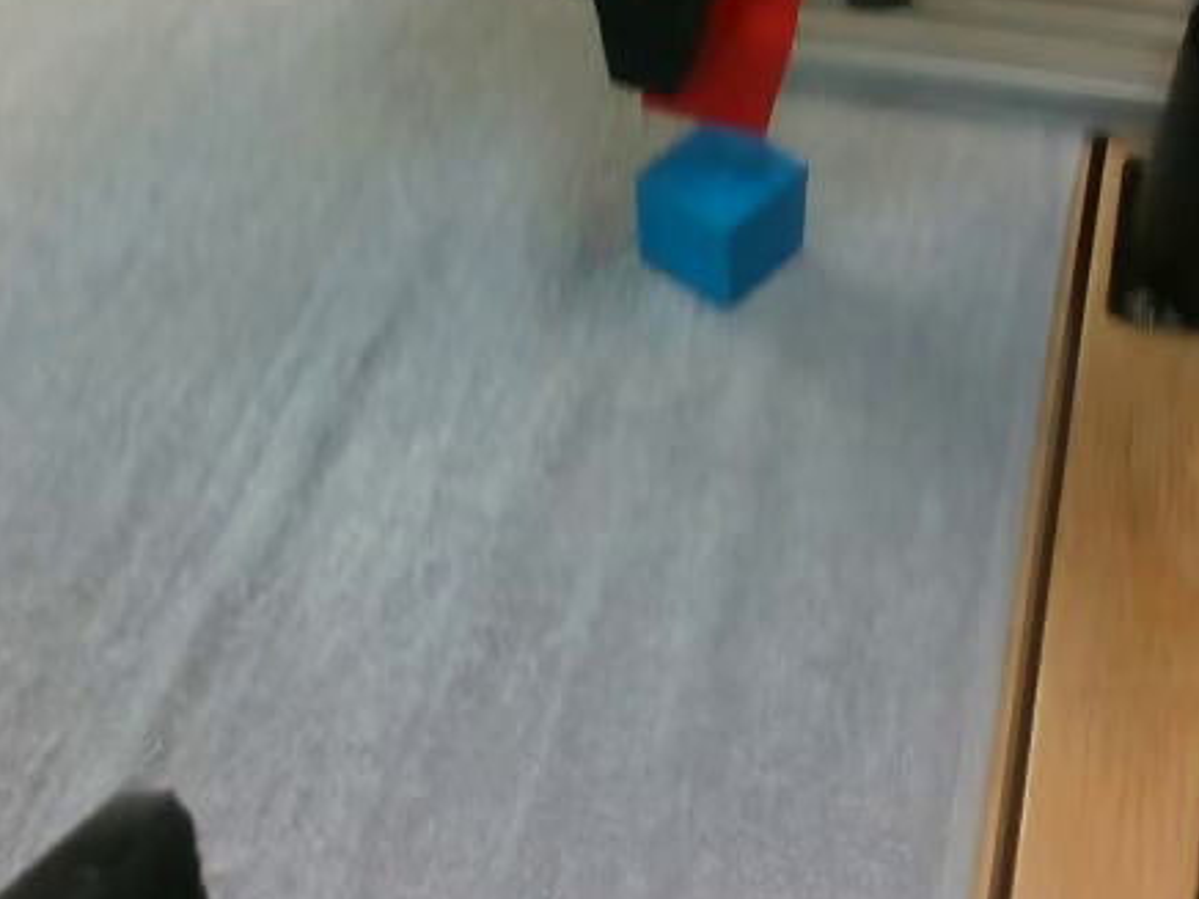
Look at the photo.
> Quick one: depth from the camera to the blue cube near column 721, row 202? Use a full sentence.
The estimated depth of the blue cube near column 721, row 202 from the camera is 20.4 in.
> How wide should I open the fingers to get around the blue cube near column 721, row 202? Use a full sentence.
To fit around the blue cube near column 721, row 202, the fingers should spread 2.1 in.
